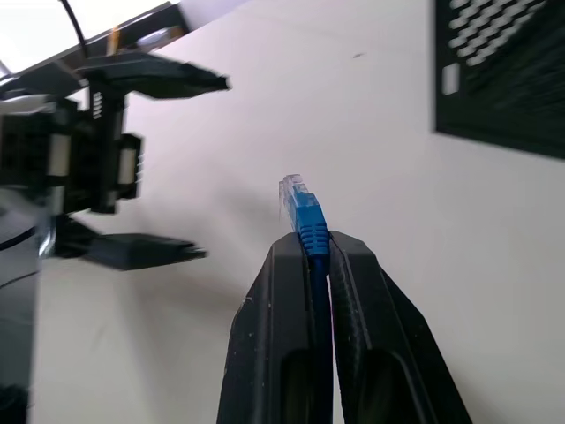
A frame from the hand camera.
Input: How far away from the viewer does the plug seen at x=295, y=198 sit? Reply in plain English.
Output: The depth is 0.107 m.
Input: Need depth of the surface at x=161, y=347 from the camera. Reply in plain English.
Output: It's roughly 0.196 m from the lens.
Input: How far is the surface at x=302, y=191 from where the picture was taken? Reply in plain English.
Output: Maybe 0.112 m.
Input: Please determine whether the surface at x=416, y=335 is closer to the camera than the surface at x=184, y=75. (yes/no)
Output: Yes.
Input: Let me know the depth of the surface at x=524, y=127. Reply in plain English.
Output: 0.208 m or so.
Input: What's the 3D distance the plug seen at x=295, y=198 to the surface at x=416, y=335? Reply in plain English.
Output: My estimate is 0.055 m.
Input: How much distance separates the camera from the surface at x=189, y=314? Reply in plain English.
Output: About 0.203 m from the camera.
